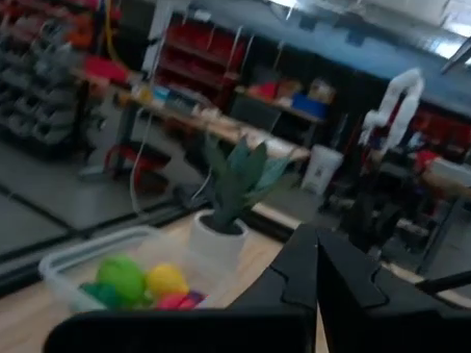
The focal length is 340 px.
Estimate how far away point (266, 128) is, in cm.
333.4
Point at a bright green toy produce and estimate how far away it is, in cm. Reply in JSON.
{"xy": [119, 274], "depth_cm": 41.0}
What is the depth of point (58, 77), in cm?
285.5
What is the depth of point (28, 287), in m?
0.40
